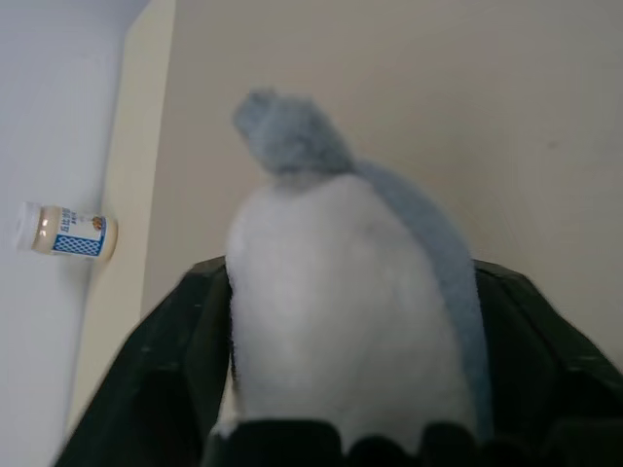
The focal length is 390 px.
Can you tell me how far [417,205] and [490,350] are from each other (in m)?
0.031

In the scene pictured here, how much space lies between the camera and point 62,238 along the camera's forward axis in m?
0.469

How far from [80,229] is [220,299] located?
1.599 feet

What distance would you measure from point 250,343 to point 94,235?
0.493 m

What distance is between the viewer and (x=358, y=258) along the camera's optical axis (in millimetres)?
71

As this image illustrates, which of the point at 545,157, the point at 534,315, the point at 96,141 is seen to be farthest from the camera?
the point at 96,141

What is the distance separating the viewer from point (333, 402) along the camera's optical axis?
0.066 m

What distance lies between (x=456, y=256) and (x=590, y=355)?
2.7 centimetres

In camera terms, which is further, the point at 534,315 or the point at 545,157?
the point at 545,157

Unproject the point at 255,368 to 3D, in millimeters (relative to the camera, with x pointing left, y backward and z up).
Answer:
(11, -73, -25)

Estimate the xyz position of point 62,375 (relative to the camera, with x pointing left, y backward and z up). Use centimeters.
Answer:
(36.9, -56.3, -20.8)

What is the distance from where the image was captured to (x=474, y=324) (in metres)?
0.072

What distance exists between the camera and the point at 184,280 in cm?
7.8

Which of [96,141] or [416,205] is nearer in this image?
[416,205]

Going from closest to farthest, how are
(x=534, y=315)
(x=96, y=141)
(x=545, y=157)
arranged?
1. (x=534, y=315)
2. (x=545, y=157)
3. (x=96, y=141)

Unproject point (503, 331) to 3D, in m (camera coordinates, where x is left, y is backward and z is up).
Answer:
(-0.036, -0.071, -0.018)

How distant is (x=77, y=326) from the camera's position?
0.574m

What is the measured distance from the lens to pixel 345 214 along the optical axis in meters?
0.073

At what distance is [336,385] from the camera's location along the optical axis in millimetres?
67

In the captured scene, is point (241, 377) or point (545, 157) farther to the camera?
point (545, 157)

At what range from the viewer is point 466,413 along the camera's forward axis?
0.220 ft
